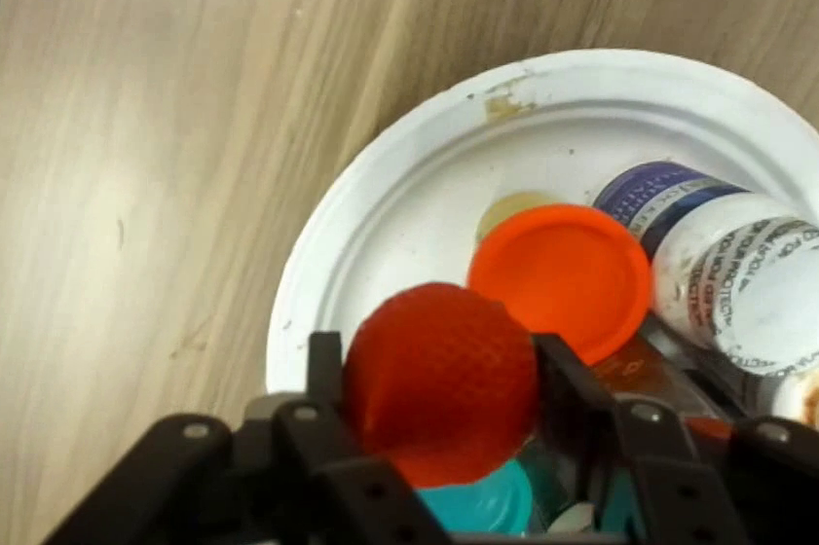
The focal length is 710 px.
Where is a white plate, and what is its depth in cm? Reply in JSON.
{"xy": [391, 226], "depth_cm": 25.5}
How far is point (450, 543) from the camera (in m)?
0.087
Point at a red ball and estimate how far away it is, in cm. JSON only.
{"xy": [435, 402], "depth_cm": 14.5}
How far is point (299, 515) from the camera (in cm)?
11.5
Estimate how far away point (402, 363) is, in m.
0.147
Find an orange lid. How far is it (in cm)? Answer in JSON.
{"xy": [561, 280], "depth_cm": 20.9}
